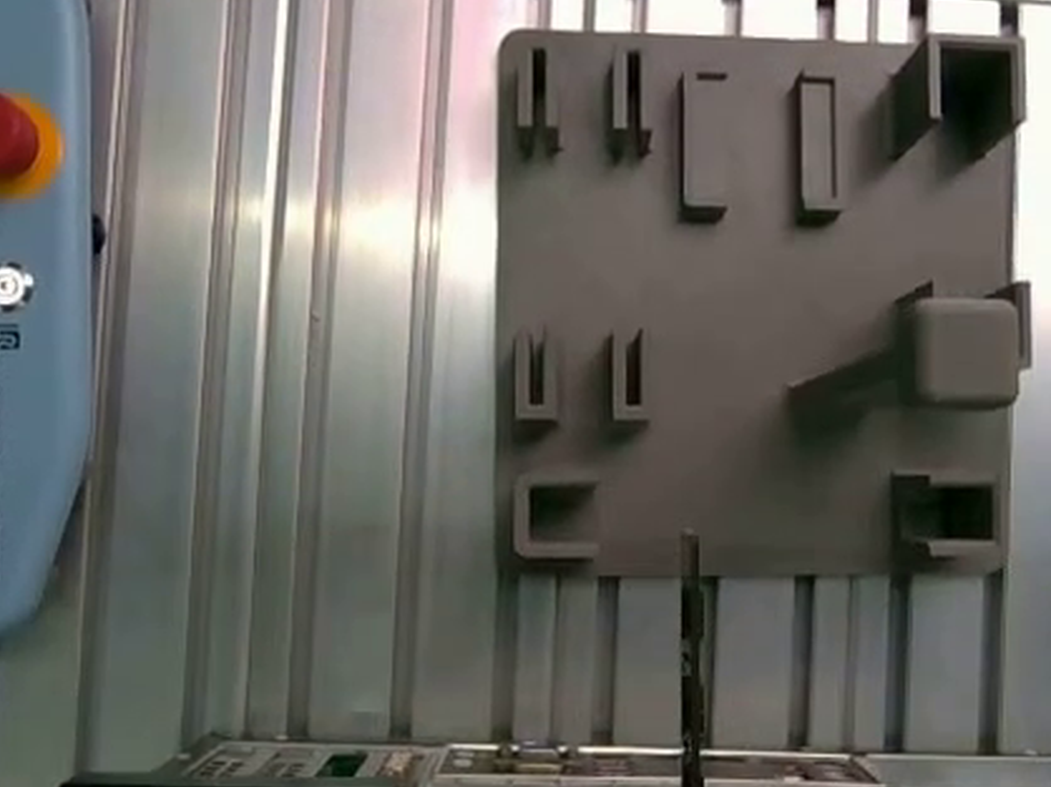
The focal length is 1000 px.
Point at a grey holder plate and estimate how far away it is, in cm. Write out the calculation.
Pixel: (765, 323)
Opposite edges: (761, 575), (765, 42)
Size in pixels = √((765 − 761)² + (575 − 42)²) = 533 px
Physical size ≈ 21.5 cm
Distance = focal length × physical size ÷ size in pixels = 1000 × 21.5 ÷ 533 = 40.3 cm
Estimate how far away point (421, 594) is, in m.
0.390
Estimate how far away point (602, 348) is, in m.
0.393
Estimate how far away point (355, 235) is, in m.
0.392
